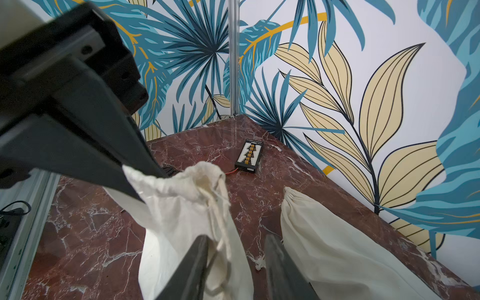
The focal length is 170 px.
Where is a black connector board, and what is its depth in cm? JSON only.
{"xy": [247, 161], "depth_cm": 53.9}
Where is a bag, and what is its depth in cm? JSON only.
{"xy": [349, 268], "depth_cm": 24.5}
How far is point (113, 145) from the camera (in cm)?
8.5
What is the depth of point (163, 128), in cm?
73.8
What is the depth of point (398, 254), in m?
0.350
